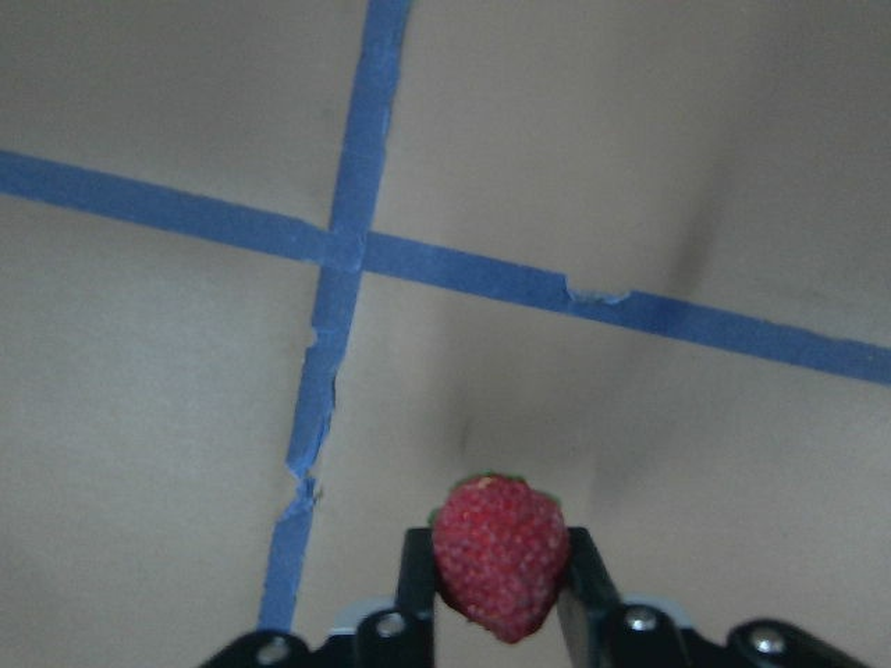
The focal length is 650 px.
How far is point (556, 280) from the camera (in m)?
0.157
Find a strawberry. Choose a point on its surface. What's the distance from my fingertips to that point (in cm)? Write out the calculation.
Where the fingertips would meet: at (496, 568), depth ≈ 16.0 cm
Strawberry: at (499, 529), depth ≈ 13.5 cm
Forward = object depth - fingertip depth = 13.5 - 16.0 = -2.5 cm
Right of the fingertips ≈ -0.1 cm
Down from the fingertips ≈ -1.7 cm
Distance = √(forward² + right² + down²) = √((-2.5)² + (-0.1)² + (-1.7)²) = 3.0 cm
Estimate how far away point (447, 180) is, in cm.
14.9
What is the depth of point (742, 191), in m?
0.152
